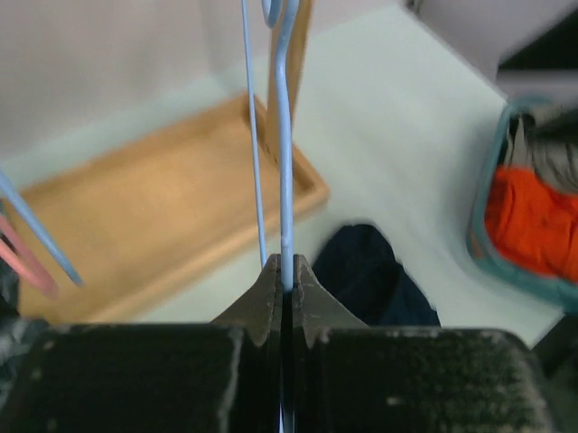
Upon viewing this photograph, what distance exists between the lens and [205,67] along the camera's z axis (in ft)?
2.172

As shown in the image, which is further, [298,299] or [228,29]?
[228,29]

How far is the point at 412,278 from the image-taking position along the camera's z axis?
0.542 metres

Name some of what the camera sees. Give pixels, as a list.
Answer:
- light-blue hanger (285, 135)

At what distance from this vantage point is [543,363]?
0.509 m

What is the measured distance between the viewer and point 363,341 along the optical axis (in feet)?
0.110

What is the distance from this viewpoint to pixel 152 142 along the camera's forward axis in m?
0.551

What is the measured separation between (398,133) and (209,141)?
349 mm

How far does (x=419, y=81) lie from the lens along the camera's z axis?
725 mm

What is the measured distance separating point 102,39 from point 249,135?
25.8cm

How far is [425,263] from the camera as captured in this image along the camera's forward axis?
554 mm

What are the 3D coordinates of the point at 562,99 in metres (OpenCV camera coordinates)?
(0.546, -0.242, 0.707)

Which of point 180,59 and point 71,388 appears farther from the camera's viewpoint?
point 180,59

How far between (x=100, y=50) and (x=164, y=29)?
10.2 cm

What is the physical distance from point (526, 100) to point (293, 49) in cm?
46.5

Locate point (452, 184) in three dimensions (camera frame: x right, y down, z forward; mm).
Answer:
(284, -62, 624)

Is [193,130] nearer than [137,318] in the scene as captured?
No

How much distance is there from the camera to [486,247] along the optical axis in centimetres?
48.5
